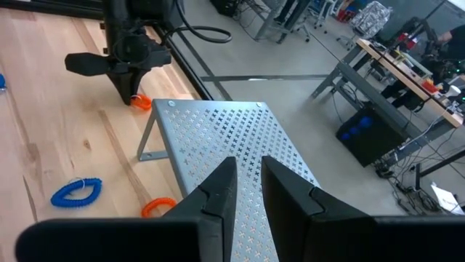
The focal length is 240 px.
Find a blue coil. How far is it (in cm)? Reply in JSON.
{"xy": [60, 202], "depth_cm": 30.5}
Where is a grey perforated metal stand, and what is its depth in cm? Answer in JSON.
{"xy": [212, 130], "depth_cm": 33.4}
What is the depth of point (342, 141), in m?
2.635
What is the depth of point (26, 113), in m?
0.364
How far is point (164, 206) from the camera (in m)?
0.373
